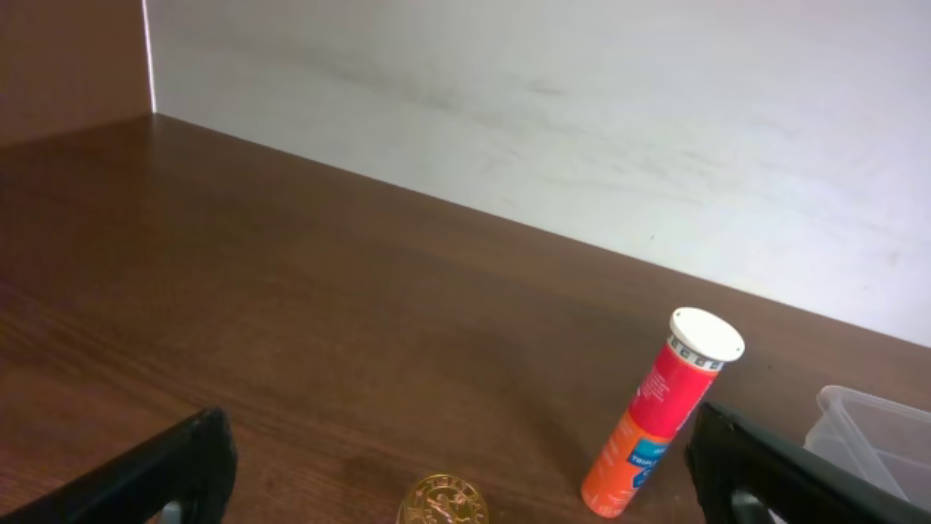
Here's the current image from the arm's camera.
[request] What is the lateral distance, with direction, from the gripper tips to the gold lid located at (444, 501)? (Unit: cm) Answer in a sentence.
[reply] To be in line with the gold lid located at (444, 501), the fingertips should slide 1.2cm to the left.
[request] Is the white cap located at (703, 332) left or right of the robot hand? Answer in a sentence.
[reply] Relative to the gripper, the white cap located at (703, 332) is on the right.
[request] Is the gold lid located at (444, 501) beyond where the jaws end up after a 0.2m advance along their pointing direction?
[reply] No.
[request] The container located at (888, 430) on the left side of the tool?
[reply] No.
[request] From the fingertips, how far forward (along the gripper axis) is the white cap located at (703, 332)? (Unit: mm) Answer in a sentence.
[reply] The along-axis distance from the fingertips to the white cap located at (703, 332) works out to 108mm.
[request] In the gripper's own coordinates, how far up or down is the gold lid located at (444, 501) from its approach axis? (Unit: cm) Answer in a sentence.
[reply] The TCP, moving up or down in the gripper frame to center on the gold lid located at (444, 501), needs to go 16.2cm down.
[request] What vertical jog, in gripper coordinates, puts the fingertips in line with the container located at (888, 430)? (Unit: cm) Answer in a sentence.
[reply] The up/down move of the end effector in its own frame that lines it up with the container located at (888, 430) is 13.7cm down.
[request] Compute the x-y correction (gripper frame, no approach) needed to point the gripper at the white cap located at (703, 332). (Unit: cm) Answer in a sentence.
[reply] The sideways and vertical offset from the gripper's axis to the white cap located at (703, 332) is 10.8cm to the right and 5.1cm down.
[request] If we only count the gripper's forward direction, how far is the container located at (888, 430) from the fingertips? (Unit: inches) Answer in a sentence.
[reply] Along the tool axis, the container located at (888, 430) sits beyond the tool tip by 5.2in.
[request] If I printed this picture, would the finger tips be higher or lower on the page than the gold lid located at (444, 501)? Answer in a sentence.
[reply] The finger tips are higher in the picture.
